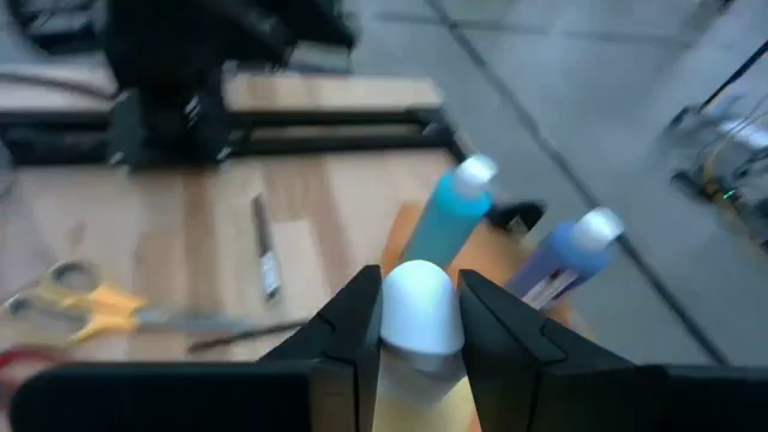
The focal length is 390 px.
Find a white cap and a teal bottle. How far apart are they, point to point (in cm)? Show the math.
White cap: pixel (598, 227), depth ~ 30.3 cm
Teal bottle: pixel (460, 203), depth ~ 32.2 cm
Gap in the image plane ~ 10.6 cm
Depth gap = 32.2 - 30.3 = 1.9 cm
Total distance = sqrt(gap in the image plane**2 + depth gap**2) = sqrt(10.6**2 + 1.9**2) = 10.8 cm
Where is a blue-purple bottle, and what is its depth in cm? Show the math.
Position in the image: (569, 258)
Edges: (546, 237), (587, 278)
Size in pixels = sqrt((587 - 546)**2 + (278 - 237)**2) = 58 px
Physical size ~ 4.7 cm
Distance from the camera = focal length * physical size / size in pixels = 390 * 4.7 / 58 = 31.6 cm
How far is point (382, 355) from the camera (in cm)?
9.4
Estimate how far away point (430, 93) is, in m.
0.69
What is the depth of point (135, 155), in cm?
42.5
